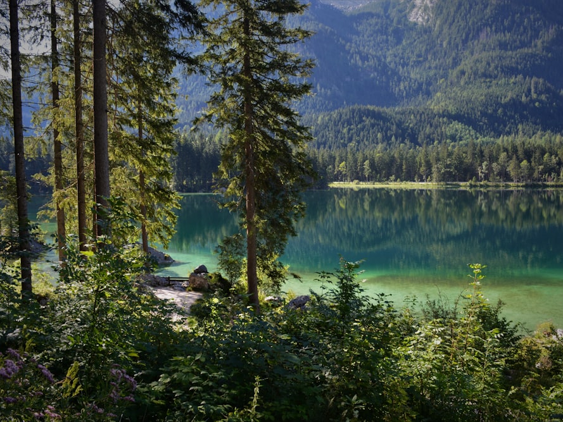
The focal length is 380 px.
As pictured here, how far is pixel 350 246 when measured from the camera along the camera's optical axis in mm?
35064

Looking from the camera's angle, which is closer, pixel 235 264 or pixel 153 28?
pixel 153 28

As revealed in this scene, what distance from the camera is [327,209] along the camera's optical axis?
207 feet

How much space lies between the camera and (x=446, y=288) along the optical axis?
20.8 metres

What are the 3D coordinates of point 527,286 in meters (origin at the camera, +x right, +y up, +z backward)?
(13.99, -4.32, -21.33)

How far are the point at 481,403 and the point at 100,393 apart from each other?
3.90m

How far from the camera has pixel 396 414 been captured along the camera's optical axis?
3792 mm

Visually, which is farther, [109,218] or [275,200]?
[275,200]

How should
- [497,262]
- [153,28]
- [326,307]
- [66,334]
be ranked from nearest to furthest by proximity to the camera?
[66,334], [326,307], [153,28], [497,262]

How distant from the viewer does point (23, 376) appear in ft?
7.95

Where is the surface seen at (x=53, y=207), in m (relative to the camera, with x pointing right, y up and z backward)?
(-7.55, 0.11, -12.83)

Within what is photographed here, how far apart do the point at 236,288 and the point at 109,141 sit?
23.8 feet

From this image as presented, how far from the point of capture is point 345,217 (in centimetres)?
5425

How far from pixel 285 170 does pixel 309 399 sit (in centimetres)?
1004

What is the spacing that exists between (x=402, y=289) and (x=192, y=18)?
17440 mm

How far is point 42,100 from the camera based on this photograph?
12.2 m

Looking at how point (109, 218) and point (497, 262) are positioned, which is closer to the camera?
point (109, 218)

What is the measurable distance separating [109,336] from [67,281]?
2.10 ft

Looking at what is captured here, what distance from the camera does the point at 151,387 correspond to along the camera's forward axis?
3251 millimetres

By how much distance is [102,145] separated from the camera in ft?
24.4

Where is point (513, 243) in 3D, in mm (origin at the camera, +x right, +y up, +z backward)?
(21787, -3082, -35162)

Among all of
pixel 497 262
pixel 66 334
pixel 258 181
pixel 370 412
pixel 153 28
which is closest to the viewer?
pixel 66 334

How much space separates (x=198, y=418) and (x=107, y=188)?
18.6 ft
